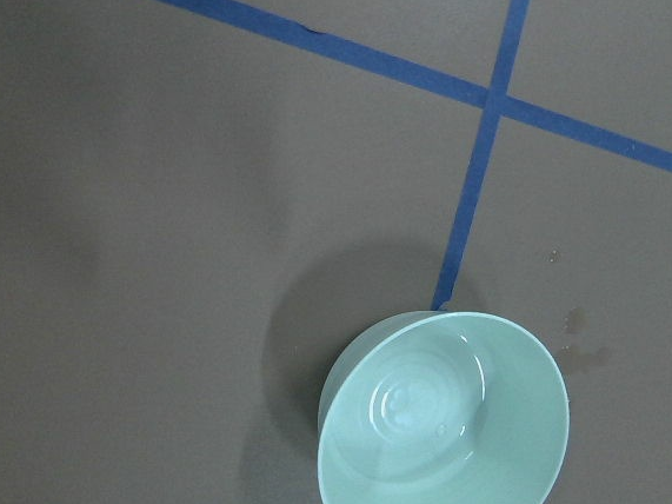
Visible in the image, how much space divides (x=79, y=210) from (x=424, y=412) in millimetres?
184

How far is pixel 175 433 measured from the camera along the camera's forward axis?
9.71 inches

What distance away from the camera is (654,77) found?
283 millimetres

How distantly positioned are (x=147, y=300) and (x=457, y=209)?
149 millimetres

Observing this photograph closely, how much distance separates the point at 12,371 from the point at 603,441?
305 millimetres

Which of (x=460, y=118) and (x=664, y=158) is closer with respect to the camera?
(x=460, y=118)

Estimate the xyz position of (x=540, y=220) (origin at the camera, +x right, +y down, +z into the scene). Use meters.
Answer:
(0.105, -0.016, 0.279)

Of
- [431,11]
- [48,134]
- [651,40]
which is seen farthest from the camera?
[651,40]

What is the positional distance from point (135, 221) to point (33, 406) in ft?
0.290

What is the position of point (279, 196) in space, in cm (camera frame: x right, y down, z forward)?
(-2.5, -2.5, 24.3)

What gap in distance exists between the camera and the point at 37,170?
21.7 cm

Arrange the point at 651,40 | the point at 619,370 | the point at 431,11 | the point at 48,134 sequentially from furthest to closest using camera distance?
1. the point at 619,370
2. the point at 651,40
3. the point at 431,11
4. the point at 48,134

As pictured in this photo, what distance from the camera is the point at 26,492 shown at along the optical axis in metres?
0.234

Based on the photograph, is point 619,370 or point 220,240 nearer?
point 220,240

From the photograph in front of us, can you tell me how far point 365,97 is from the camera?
246mm

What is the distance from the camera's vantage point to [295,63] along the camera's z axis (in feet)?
0.774

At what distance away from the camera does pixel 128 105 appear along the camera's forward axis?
0.222 m

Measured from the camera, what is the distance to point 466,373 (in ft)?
0.897

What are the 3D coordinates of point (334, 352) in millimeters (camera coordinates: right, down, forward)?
(-1, 48, 260)

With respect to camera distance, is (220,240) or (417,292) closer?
(220,240)

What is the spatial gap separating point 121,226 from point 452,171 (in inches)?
5.96

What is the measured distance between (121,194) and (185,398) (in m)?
0.093

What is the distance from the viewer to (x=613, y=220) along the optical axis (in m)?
0.291
